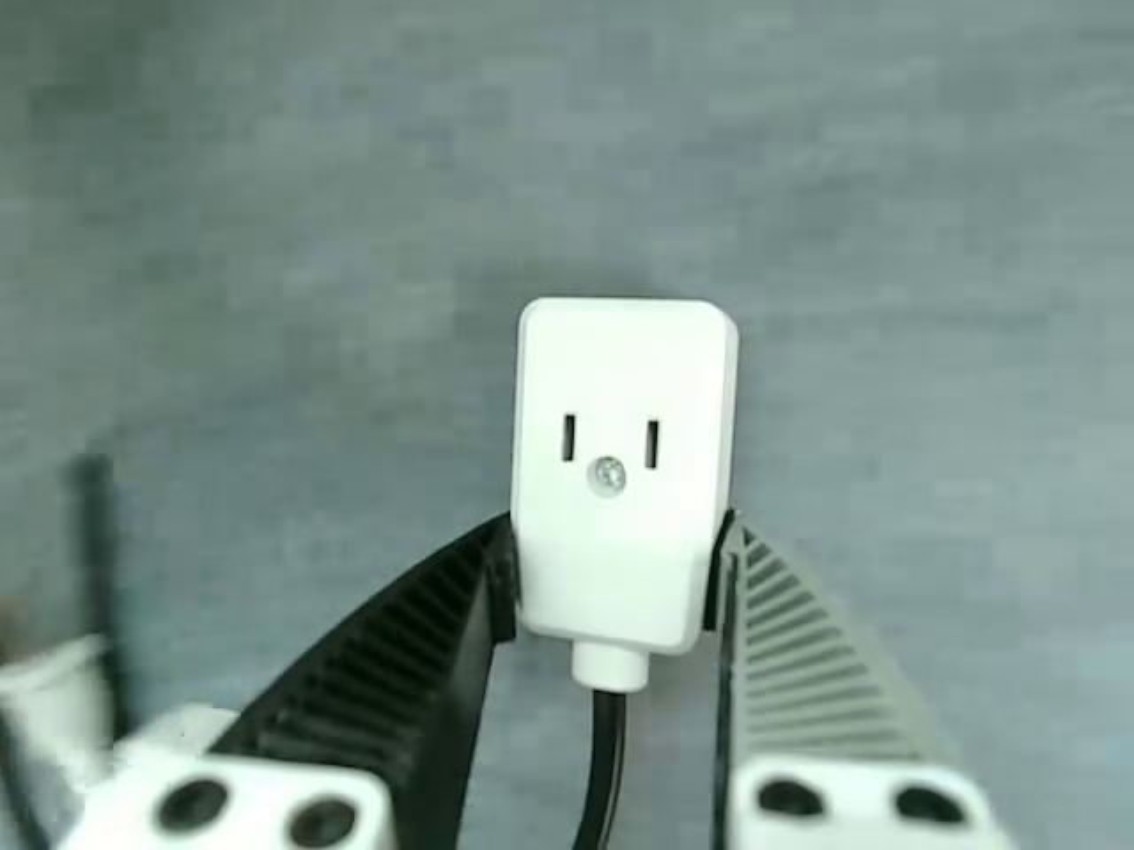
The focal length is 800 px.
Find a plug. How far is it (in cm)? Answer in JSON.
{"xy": [624, 379], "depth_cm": 11.8}
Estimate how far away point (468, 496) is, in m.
0.14
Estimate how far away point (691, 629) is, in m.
0.12
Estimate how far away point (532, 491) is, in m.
0.12
